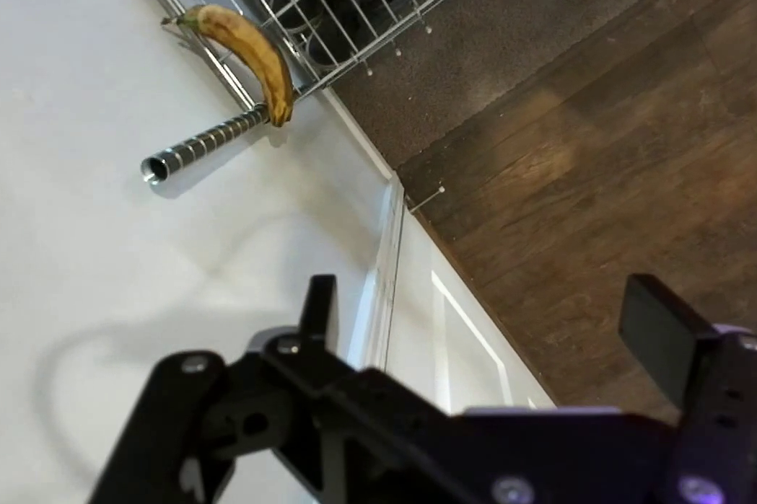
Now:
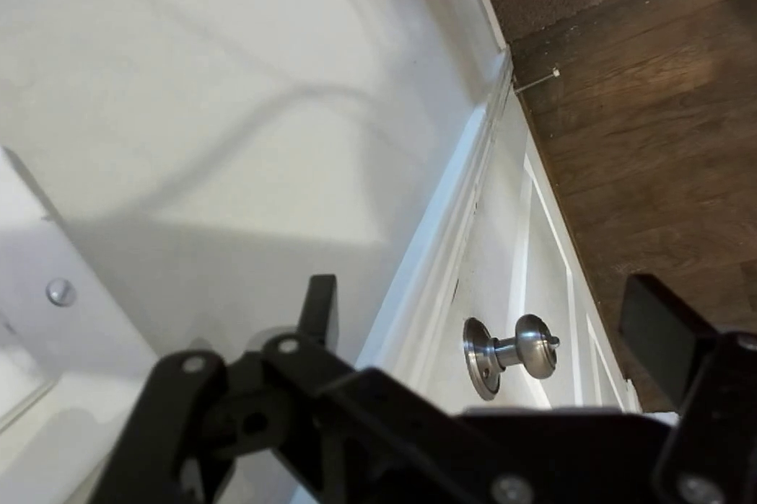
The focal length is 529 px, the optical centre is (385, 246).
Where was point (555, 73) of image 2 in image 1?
[440, 189]
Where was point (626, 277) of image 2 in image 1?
[557, 345]
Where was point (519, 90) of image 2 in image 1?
[414, 209]
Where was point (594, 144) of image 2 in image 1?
[493, 237]
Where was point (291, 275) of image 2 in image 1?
out of view
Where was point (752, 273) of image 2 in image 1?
hidden
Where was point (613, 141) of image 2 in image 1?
[508, 232]
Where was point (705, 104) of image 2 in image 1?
[575, 186]
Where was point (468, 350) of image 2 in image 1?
out of view
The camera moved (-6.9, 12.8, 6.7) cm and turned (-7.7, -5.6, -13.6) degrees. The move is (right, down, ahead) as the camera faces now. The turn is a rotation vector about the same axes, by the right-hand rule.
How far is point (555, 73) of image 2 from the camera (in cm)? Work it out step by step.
Same point in image 1: (440, 189)
Lens distortion: small
With the camera's turn undone = (440, 189) rotated by (7.7, 5.6, 13.6) degrees = (515, 136)
Shift in y = 136 - 73 = 63 px
Pixels from centre = 136 - 246 = -110 px
Depth = (focal length * move down - pixels from centre * move ahead) / shift = (529 * 12.8 - (-110) * 6.7) / 63 = (6771.2 - (-737)) / 63 = 7508.2 / 63 = 119.2 cm
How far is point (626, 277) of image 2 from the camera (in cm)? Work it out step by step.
Same point in image 1: (557, 345)
Lens distortion: small
With the camera's turn undone = (557, 345) rotated by (7.7, 5.6, 13.6) degrees = (591, 320)
Shift in y = 320 - 277 = 43 px
Pixels from centre = 320 - 246 = 74 px
Depth = (focal length * move down - pixels from centre * move ahead) / shift = (529 * 12.8 - 74 * 6.7) / 43 = (6771.2 - 495.8) / 43 = 6275.4 / 43 = 145.9 cm
